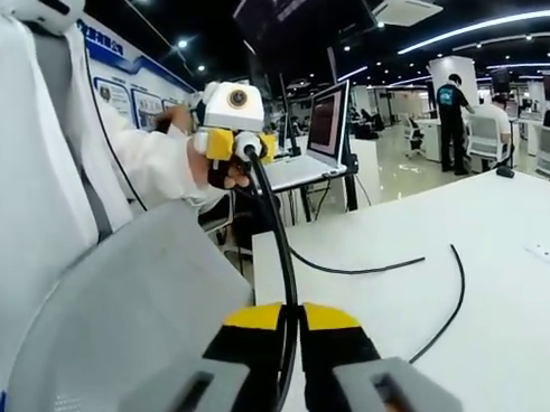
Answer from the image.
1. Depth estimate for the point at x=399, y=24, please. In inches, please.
roughly 96.0 in
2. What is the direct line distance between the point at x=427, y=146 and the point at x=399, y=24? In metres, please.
roughly 2.214 m
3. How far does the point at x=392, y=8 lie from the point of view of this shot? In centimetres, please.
roughly 197.2 cm
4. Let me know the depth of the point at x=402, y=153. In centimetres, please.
roughly 428.4 cm
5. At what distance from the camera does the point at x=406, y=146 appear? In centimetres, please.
roughly 422.2 cm
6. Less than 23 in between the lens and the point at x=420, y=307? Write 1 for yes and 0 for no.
1
